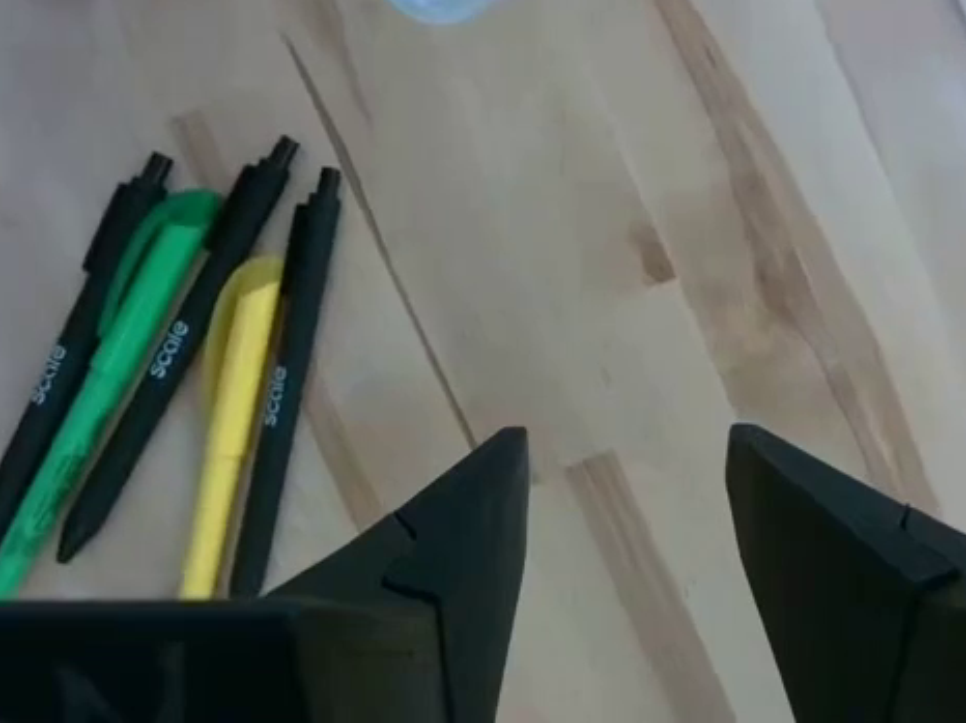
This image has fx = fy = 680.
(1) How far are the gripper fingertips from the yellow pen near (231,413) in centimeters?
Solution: roughly 15.0 centimeters
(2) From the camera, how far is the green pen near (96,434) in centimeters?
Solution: roughly 20.2 centimeters
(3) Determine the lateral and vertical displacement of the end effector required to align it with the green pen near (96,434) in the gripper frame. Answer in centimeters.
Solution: left 15.6 centimeters, down 3.9 centimeters
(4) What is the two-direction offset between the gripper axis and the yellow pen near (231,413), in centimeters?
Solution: left 11.6 centimeters, down 3.4 centimeters
